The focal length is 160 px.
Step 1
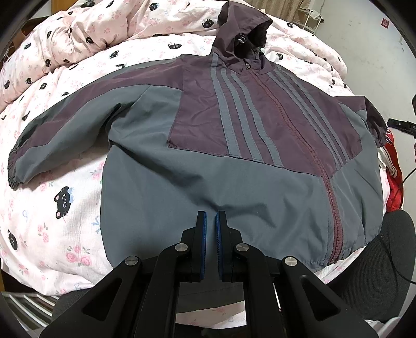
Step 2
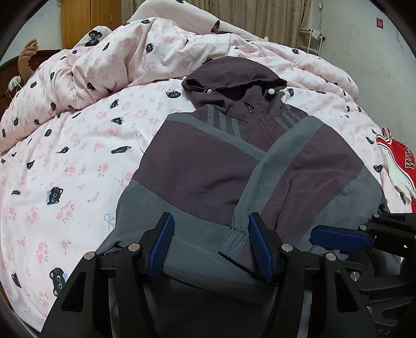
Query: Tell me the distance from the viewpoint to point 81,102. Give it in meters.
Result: 0.325 metres.
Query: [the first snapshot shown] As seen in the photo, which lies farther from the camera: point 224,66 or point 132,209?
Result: Point 224,66.
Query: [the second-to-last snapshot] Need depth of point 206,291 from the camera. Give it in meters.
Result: 0.091 metres.
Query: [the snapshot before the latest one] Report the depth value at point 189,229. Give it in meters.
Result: 0.091 metres.
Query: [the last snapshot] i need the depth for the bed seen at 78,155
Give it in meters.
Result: 0.198 metres.
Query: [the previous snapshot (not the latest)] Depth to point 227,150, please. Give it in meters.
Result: 0.128 metres.
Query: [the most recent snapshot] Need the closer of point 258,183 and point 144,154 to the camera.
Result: Point 258,183.
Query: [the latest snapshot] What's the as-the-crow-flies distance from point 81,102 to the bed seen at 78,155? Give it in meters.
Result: 0.280 metres.
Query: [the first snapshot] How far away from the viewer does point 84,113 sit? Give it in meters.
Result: 0.107 metres.
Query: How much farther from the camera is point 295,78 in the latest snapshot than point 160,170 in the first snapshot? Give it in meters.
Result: 0.225 metres.
